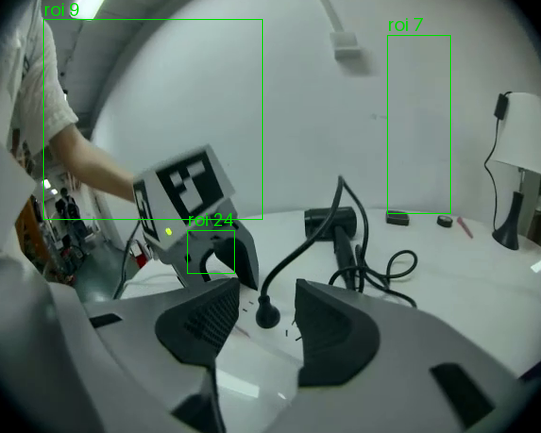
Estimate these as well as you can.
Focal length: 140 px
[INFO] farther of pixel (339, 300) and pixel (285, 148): pixel (285, 148)
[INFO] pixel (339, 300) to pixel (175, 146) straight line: 0.89 metres
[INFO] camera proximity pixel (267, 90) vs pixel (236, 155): pixel (267, 90)
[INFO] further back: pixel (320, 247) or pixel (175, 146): pixel (175, 146)
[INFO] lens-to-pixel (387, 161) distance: 0.37 metres
